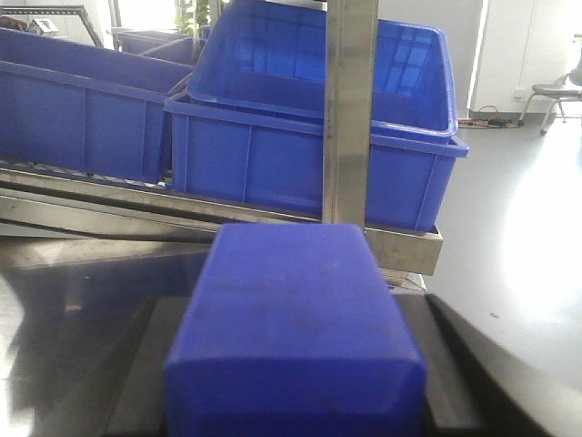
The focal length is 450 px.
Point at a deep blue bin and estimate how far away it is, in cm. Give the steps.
Location: (294, 346)
Edge pixels: (179, 330), (408, 330)
Size in the image = 408 − 179 = 229 px
Real size ≈ 3.9 cm
Distance = focal length × real size / size in the image = 450 × 3.9 / 229 = 7.7 cm
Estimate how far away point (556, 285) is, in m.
2.001
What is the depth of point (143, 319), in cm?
9.6
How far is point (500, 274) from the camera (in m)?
2.092
